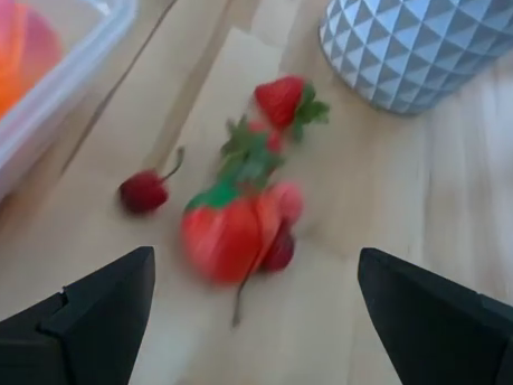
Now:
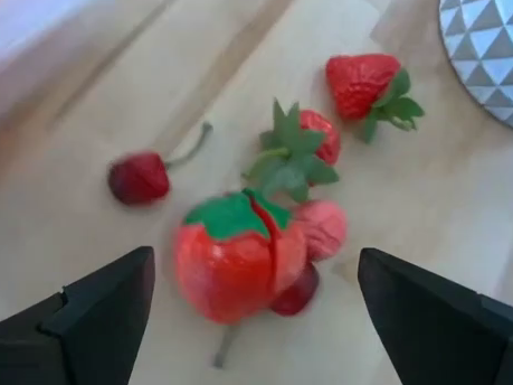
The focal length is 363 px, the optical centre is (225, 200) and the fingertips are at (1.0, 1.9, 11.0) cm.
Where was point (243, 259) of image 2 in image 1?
[238, 226]
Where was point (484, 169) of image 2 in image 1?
[387, 146]
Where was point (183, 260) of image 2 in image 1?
[193, 238]
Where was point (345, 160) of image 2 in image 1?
[286, 154]
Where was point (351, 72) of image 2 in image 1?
[274, 91]
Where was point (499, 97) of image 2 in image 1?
[379, 93]
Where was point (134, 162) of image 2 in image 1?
[139, 178]
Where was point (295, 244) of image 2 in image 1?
[271, 212]
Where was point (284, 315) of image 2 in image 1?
[275, 272]
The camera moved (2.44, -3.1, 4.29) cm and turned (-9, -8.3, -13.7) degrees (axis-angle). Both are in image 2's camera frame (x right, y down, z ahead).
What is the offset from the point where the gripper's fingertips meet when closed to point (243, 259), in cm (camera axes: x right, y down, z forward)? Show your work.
Match in image 1: (238, 226)
Lens distortion: small
Corrected for the turn = (238, 226) rotated by (9, 8.3, 13.7) degrees = (291, 178)
Shift in y = 178 − 259 = -81 px
Pixels from centre = 178 − 200 = -22 px
Depth = (focal length × move down − pixels from centre × move ahead) / shift = (363 × (-3.1) − (-22) × 4.29) / (-81) = (-1125.3 − (-94.38)) / (-81) = -1030.92 / (-81) = 12.7 cm
Right of the camera = (x − centre x) × depth / focal length = (243 − 225) × 12.7 / 363 = 0.6 cm
Down from the camera = (y − centre y) × depth / focal length = (259 − 200) × 12.7 / 363 = 2.1 cm
Offset = (right, down, depth) − fingertips = (0.6, 2.1, 12.7) − (1.0, 1.9, 11.0) = (-0.4, 0.2, 1.7) cm
Would closing now pinch that exact spot? no
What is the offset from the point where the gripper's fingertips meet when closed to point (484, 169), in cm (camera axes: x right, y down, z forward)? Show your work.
Match in image 1: (387, 146)
Lens distortion: small
Corrected for the turn = (387, 146) rotated by (9, 8.3, 13.7) degrees = (477, 131)
Shift in y = 131 − 169 = -38 px
Pixels from centre = 131 − 200 = -69 px
Depth = (focal length × move down − pixels from centre × move ahead) / shift = (363 × (-3.1) − (-69) × 4.29) / (-38) = (-1125.3 − (-296.01)) / (-38) = -829.29 / (-38) = 21.8 cm
Right of the camera ≈ 15.7 cm
Down from the camera ≈ -1.9 cm
Offset = (right, down, depth) − fingertips = (15.7, -1.9, 21.8) − (1.0, 1.9, 11.0) = (14.7, -3.8, 10.8) cm
Would closing now pinch that exact spot? no
